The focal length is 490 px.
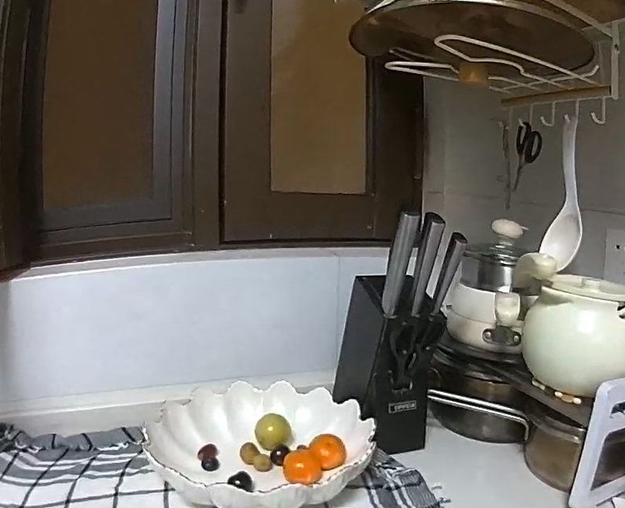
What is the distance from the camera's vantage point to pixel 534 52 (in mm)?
519

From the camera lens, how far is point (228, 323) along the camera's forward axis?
72.0 cm

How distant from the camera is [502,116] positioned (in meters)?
0.741

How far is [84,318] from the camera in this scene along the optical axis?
648mm

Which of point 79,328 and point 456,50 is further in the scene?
point 79,328

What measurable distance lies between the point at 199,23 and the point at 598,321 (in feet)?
2.335

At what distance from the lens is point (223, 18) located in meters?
0.732

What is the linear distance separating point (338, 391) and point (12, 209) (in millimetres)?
565

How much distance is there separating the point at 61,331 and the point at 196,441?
0.854 ft

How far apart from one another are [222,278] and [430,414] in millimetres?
394

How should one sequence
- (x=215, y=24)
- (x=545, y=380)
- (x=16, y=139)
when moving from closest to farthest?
(x=545, y=380) < (x=16, y=139) < (x=215, y=24)

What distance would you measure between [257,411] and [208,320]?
15.4 cm

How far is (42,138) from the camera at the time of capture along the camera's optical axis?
2.428ft

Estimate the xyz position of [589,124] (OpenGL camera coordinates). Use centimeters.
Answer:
(43.2, 23.4, -67.0)

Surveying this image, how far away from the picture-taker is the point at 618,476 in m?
0.464

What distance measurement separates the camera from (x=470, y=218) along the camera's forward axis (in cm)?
82.2

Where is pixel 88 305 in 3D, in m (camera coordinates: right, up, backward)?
(-0.322, -0.062, -0.648)

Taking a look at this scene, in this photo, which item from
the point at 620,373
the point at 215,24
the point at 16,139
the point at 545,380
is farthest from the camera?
the point at 215,24

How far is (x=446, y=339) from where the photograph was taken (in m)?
0.695

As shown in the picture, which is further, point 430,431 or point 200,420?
point 430,431

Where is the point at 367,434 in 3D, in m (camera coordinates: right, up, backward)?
(0.067, -0.216, -0.554)

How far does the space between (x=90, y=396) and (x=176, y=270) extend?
9.20 inches

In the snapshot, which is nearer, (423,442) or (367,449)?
(367,449)
